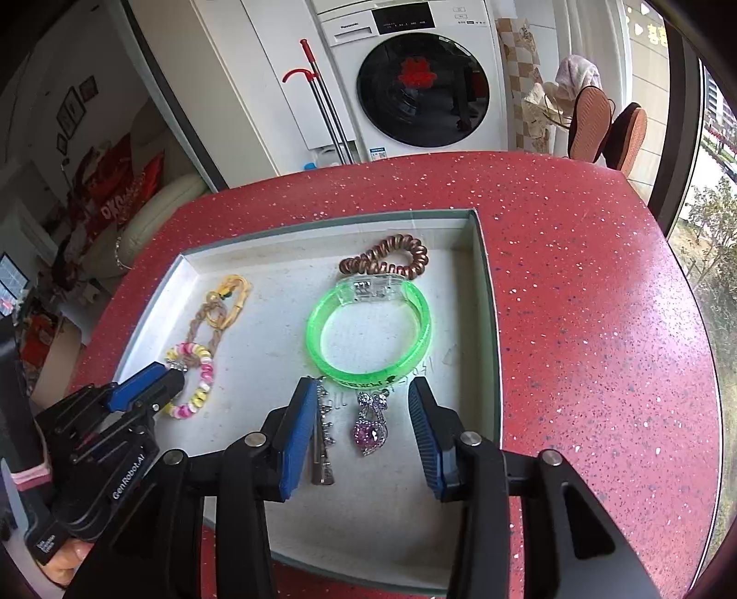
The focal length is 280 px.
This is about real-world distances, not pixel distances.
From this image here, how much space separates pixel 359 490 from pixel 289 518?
0.044 meters

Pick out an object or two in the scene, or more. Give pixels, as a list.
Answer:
- green bangle (368, 330)

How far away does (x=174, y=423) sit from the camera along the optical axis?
0.573 feet

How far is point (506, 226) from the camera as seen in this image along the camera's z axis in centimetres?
20.0

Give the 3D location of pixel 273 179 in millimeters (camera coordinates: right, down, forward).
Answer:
(-131, -204, 377)

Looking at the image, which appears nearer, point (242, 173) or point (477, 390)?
point (477, 390)

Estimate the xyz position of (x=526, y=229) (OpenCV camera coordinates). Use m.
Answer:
(0.133, -0.069, 0.192)

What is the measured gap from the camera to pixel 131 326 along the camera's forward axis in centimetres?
28.2

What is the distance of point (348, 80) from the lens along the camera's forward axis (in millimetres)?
799

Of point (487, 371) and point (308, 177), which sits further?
point (308, 177)

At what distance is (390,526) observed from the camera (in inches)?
4.27

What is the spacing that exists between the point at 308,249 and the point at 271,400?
4.83 inches

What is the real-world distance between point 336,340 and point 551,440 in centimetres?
14.0

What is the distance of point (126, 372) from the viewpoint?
193 millimetres

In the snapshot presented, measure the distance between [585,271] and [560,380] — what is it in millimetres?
90

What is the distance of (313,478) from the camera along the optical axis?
4.98 inches

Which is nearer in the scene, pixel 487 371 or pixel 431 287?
pixel 487 371

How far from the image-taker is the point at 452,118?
839 mm
